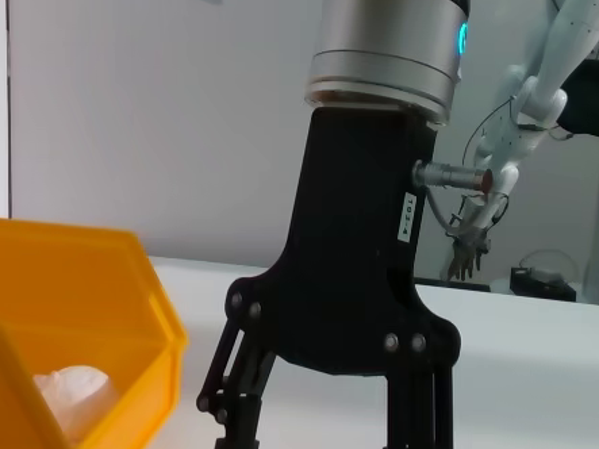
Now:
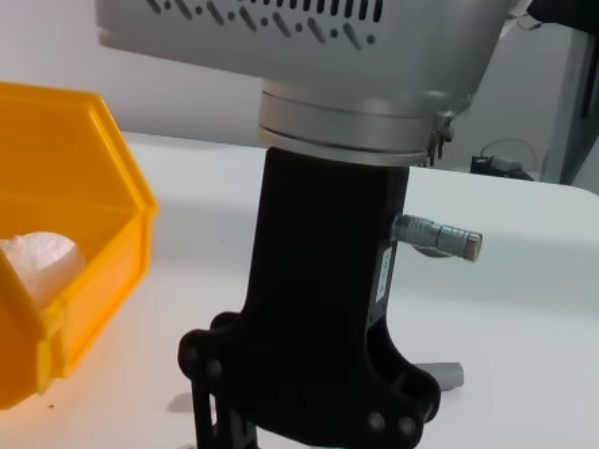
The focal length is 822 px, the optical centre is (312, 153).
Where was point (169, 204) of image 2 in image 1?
[201, 331]
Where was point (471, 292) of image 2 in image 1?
[499, 420]
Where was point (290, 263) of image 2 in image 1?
moved
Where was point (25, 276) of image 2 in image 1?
[59, 412]
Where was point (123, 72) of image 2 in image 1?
[160, 200]
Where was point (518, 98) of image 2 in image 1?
[554, 207]
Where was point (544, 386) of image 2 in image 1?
out of view
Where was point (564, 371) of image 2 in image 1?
out of view
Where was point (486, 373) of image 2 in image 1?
out of view
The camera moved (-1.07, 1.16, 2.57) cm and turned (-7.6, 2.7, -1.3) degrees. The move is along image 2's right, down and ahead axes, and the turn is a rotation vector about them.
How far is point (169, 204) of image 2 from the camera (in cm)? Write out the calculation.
In image 1: (201, 331)
Lens distortion: small
Without the rotation = (201, 331) rotated by (7.6, -2.7, 1.3) degrees = (161, 217)
Shift in y = 217 - 204 = 13 px
Pixels from centre = 217 - 153 = 64 px
Depth = (focal length * move down - pixels from centre * move ahead) / shift = (822 * 1.16 - 64 * 2.57) / 13 = (953.52 - 164.48) / 13 = 789.04 / 13 = 60.7 cm
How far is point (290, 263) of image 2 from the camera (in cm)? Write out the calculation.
In image 1: it moved, so can't triangulate
Estimated depth ≈ 21.1 cm
